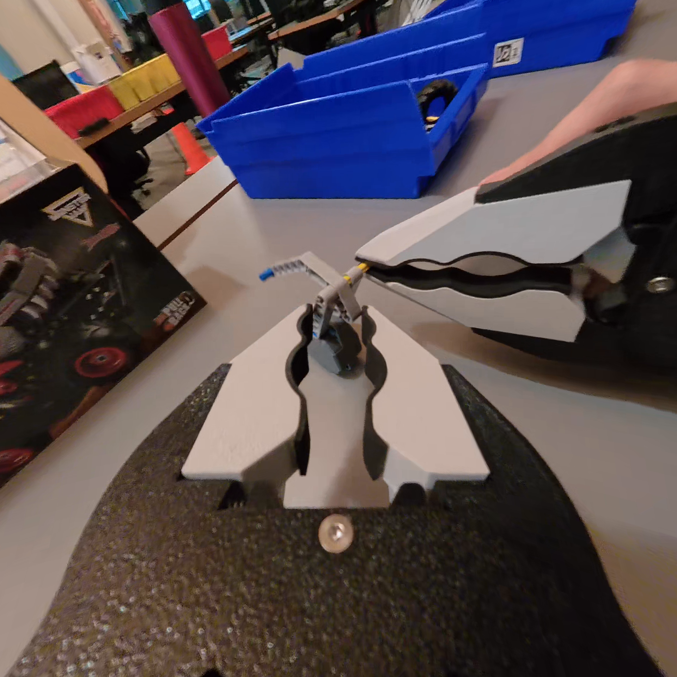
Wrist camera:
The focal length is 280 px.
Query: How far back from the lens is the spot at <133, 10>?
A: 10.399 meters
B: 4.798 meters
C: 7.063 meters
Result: B
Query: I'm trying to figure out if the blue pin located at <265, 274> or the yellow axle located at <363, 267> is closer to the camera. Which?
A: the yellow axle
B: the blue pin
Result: A
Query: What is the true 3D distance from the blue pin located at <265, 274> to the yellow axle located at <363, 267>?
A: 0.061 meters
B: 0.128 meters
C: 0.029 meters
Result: A
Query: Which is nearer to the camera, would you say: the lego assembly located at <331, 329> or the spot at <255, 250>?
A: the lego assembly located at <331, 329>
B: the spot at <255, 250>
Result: A
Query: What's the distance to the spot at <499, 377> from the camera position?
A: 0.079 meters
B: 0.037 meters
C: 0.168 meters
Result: C
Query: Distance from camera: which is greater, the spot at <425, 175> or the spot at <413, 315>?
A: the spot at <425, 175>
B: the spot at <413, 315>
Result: A
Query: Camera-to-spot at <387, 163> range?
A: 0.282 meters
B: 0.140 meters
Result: A
